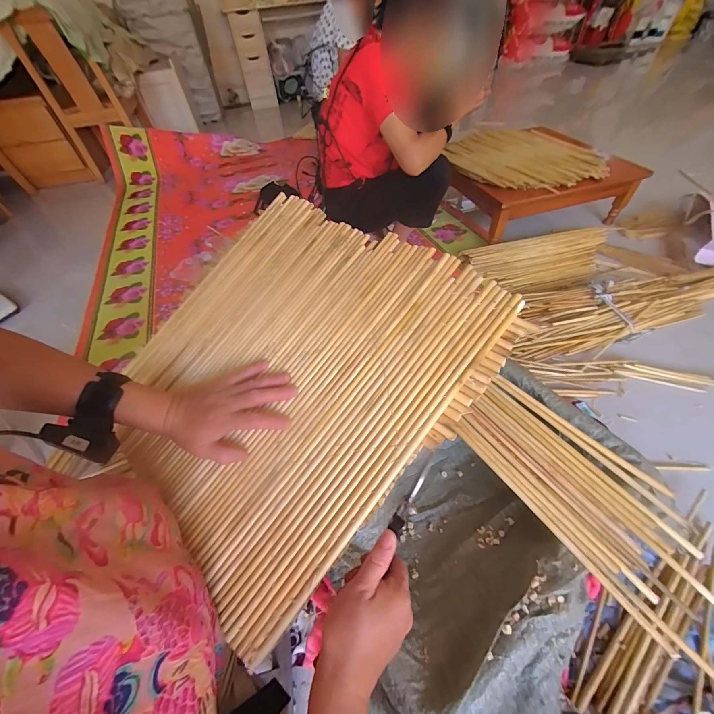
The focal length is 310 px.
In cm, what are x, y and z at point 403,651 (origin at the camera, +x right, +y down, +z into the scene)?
(5.8, 37.0, 38.4)

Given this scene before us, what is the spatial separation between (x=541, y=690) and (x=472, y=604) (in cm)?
10.4

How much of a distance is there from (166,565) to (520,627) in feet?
1.36

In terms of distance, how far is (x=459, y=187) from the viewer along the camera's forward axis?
1.34 metres

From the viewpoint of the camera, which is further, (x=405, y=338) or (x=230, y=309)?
(x=230, y=309)

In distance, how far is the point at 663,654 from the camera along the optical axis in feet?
1.77

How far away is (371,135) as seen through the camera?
0.98 metres

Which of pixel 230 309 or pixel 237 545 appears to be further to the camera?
pixel 230 309

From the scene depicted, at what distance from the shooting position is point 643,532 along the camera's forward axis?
1.378ft

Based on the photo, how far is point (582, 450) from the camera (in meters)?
0.52

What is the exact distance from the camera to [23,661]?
0.535 ft

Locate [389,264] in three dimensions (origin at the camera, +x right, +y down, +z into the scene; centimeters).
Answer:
(4.6, -13.2, 43.5)

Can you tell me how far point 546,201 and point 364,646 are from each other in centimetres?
148.9

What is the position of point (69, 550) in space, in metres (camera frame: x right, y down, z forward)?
(-0.200, 0.135, 0.213)

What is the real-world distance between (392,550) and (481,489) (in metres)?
0.35

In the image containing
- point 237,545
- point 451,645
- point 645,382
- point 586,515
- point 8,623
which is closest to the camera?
point 8,623

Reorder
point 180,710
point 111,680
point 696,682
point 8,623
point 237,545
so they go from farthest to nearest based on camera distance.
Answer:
point 696,682 → point 237,545 → point 180,710 → point 111,680 → point 8,623

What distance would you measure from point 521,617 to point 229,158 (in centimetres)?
295.6

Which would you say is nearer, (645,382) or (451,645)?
(451,645)

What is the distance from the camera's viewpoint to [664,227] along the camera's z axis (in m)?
1.36

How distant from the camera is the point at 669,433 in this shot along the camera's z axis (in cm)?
80.7

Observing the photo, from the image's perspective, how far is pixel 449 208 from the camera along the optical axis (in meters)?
1.65

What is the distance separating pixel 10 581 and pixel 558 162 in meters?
1.77
